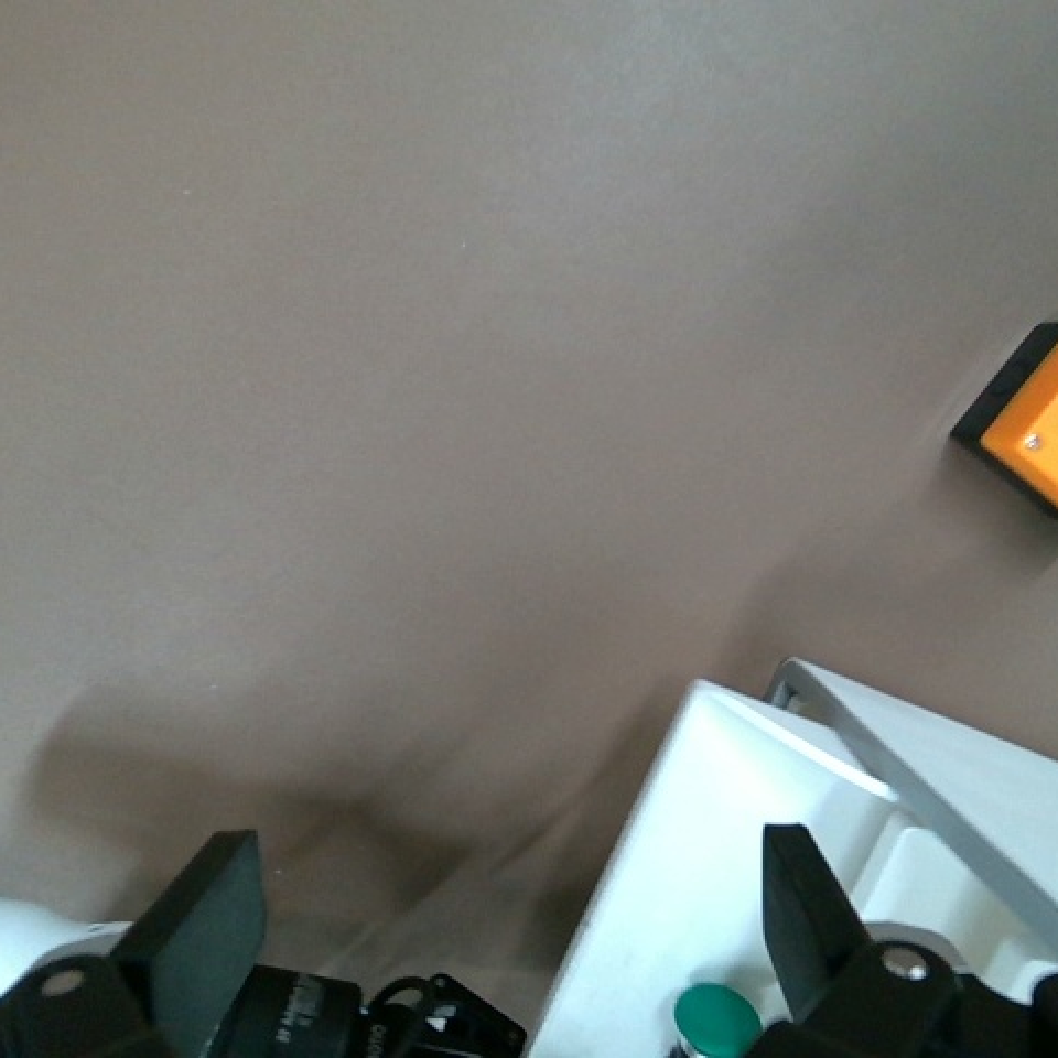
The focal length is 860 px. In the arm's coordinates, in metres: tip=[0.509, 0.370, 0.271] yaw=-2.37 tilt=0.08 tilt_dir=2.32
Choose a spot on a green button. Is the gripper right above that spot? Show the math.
Green button: pixel (717, 1019)
Where the gripper would land: (540, 547)
Offset right in the image ≈ 0.077 m
Offset up in the image ≈ -0.196 m
Image right, in the arm's axes = (cos(yaw), sin(yaw)) = (cos(-2.37), sin(-2.37)) = (-0.717, -0.697)
Image up, in the arm's axes = (-sin(yaw), cos(yaw)) = (0.697, -0.717)
Move = offset right · image right + offset up · image up = 0.077 · (-0.717, -0.697) + (-0.196) · (0.697, -0.717) = (-0.192, 0.087) m
New position = tip + move = (0.509, 0.370) + (-0.192, 0.087) = (0.317, 0.457) m
Length of the move = √((-0.192)² + 0.087²) = 0.211 m
Lined up (within 0.02 m)? 0.211 ≥ 0.02, so no
